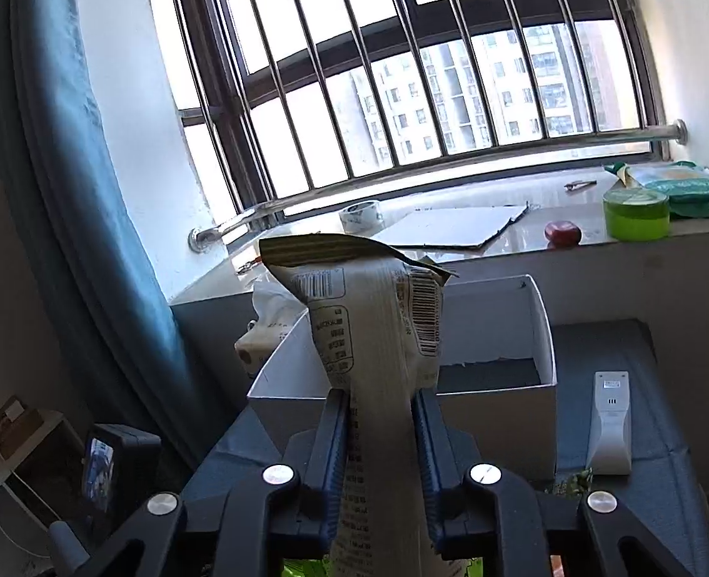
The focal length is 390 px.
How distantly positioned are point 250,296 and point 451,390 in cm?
40.2

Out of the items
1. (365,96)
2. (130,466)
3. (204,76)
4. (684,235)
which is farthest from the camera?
(204,76)

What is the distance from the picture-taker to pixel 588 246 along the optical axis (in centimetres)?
44.4

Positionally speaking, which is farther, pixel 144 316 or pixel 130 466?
pixel 144 316

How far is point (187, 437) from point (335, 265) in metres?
0.804

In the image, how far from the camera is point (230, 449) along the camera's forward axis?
18.65 inches

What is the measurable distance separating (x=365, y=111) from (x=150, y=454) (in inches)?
36.00

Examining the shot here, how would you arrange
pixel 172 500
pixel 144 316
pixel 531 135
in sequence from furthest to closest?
pixel 531 135, pixel 144 316, pixel 172 500

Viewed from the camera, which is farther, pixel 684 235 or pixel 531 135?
pixel 531 135

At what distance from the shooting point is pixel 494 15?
26.97 inches

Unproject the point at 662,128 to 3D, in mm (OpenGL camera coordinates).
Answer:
(715, 390, -631)

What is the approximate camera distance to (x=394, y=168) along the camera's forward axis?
93.4 centimetres

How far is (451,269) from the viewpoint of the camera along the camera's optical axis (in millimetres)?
537

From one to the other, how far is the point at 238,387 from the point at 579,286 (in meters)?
0.704

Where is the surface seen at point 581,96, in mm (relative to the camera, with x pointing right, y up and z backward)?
(517, 455, -698)

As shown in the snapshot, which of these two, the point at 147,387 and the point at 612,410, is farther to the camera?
the point at 147,387

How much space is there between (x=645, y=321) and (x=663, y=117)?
64.5cm

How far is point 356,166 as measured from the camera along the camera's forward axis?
3.246 feet

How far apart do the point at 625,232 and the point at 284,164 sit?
0.911 meters

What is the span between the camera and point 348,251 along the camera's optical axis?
0.399 feet

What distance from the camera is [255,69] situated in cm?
104.1

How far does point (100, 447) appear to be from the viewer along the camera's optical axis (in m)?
0.200

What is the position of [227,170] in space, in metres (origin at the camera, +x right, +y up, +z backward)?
(-0.373, 0.344, -1.045)
